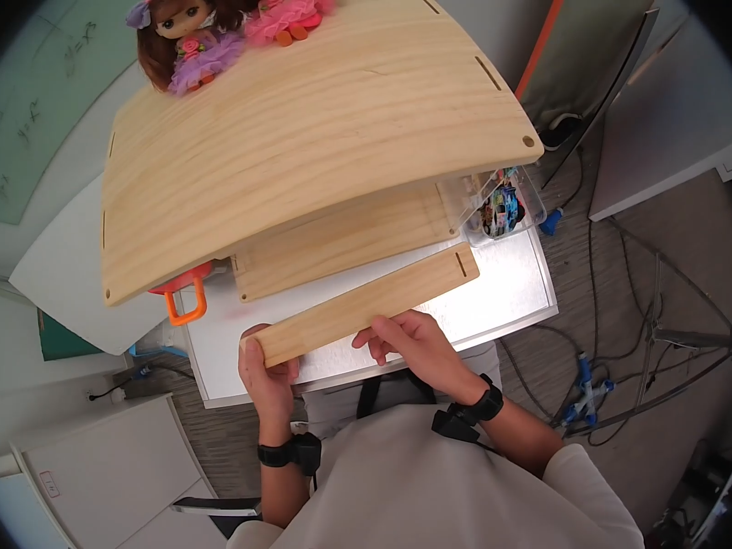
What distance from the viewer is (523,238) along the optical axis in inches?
14.12

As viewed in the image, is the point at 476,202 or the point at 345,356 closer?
the point at 476,202

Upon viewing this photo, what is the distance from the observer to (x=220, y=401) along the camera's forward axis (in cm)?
38.2

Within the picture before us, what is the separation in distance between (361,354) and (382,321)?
0.331ft

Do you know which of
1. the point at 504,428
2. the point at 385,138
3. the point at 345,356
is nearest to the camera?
the point at 385,138

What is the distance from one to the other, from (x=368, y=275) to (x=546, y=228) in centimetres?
93.3

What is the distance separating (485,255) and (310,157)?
0.299m

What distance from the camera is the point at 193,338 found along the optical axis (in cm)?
43.7

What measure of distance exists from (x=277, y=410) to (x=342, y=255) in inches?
8.58

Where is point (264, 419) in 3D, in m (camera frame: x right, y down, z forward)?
(-0.132, 0.187, 0.313)

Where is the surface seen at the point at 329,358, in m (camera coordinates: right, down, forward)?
(-0.050, 0.115, 0.371)

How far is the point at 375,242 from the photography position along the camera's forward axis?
0.368m

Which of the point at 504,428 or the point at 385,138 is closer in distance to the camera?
the point at 385,138

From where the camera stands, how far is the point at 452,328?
36.3 centimetres

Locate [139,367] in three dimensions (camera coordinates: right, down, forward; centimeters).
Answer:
(-116.3, 45.7, 103.7)

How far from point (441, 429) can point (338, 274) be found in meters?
0.240

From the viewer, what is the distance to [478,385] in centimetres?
29.1

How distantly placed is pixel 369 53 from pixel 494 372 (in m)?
0.556

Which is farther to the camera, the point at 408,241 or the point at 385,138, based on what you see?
the point at 408,241

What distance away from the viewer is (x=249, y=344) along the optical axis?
0.977ft

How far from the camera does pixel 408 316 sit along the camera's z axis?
0.313 m

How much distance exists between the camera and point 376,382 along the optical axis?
19.85 inches

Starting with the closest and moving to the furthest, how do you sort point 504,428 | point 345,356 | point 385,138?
point 385,138, point 504,428, point 345,356
